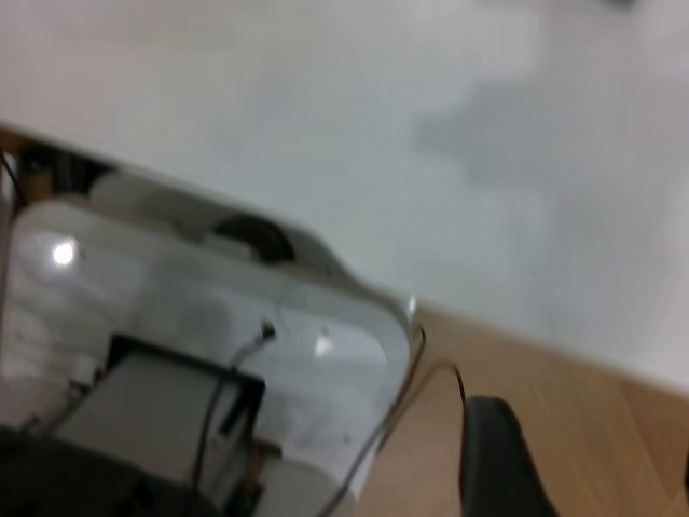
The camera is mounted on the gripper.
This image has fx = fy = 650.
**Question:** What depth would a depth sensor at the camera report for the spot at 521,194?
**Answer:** 41 centimetres.

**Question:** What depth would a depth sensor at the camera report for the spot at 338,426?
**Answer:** 72 centimetres.

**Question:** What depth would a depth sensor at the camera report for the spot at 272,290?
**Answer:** 68 centimetres.

